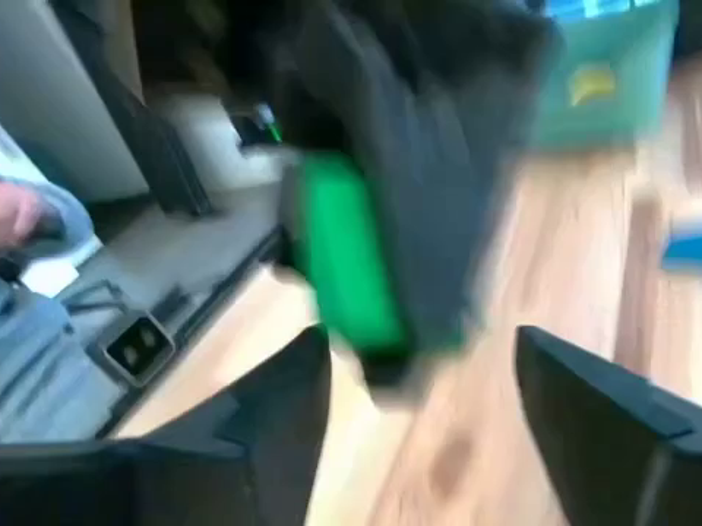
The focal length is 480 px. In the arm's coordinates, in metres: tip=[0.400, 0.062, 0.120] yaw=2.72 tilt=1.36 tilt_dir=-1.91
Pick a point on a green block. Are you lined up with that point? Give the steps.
Green block: at (344, 271)
Spot straight below the gripper: (431, 346)
Gap right in the image ≈ -0.009 m
Gap up in the image ≈ -0.007 m, ignoring height (the point only appears above the landing spot because of the viewpoint)
Image right, in the arm's axes = (cos(yaw), sin(yaw)) = (cos(2.72), sin(2.72)) = (-0.912, 0.409)
Image up, in the arm's axes = (-sin(yaw), cos(yaw)) = (-0.409, -0.912)
Move = gap right × image right + gap up × image up = -0.009 × (-0.912, 0.409) + (-0.007) × (-0.409, -0.912) = (0.011, 0.003) m
New position = tip + move = (0.400, 0.062) + (0.011, 0.003) = (0.411, 0.065) m
Distance to move = √(0.011² + 0.003²) = 0.011 m
Lined up (within 0.02 m)? 0.011 < 0.02, so yes
